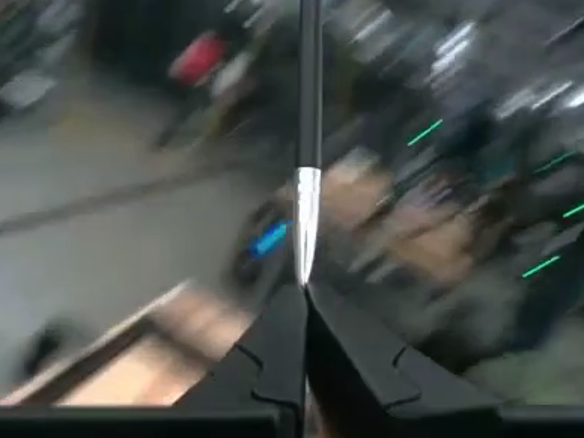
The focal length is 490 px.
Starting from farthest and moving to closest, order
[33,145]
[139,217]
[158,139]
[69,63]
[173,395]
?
[158,139], [69,63], [33,145], [139,217], [173,395]

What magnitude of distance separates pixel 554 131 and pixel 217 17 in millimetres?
2809

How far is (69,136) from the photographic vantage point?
391.7 centimetres

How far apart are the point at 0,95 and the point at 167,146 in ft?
4.767

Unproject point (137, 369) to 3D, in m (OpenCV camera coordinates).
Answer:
(-0.235, 0.229, 0.727)

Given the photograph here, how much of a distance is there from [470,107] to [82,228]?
2.883 meters

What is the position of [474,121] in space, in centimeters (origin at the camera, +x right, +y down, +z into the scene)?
(134.9, -72.5, 368.7)

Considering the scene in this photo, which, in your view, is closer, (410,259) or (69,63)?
(410,259)

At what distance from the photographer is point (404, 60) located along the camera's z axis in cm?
387.2

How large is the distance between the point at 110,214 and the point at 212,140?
1563 millimetres

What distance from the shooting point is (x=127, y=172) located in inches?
151.81

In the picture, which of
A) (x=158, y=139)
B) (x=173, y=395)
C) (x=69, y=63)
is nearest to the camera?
(x=173, y=395)

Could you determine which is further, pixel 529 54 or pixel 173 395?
pixel 529 54

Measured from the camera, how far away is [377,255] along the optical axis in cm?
278.2

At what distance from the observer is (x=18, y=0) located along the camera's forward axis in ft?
11.880

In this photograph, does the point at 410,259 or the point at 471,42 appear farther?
the point at 471,42

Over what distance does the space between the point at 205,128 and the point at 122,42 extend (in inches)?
41.68

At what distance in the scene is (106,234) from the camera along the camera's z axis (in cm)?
286.8

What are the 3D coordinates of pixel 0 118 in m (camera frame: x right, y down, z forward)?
(-2.280, -0.790, 3.675)

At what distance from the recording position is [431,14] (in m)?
3.796

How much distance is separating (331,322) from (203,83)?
14.760 ft

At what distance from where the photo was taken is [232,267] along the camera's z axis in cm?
308.0

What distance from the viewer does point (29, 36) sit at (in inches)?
148.23
